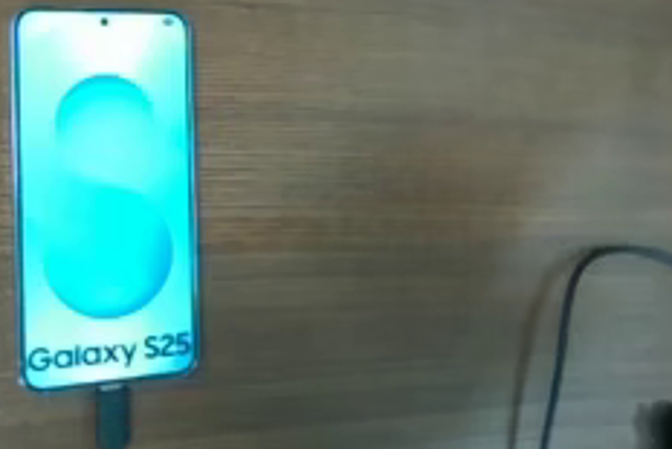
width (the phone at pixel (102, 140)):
6.9 centimeters
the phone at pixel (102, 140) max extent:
14.3 centimeters
